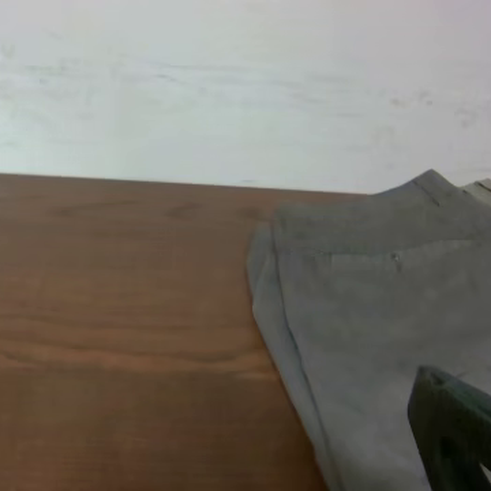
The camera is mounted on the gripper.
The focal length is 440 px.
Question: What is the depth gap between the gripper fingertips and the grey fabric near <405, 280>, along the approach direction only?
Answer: That'd be 28.7 cm.

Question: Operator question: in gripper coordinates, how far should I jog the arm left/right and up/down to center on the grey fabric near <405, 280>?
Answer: It's 19.9 cm to the right and 12.9 cm down in the gripper's frame.

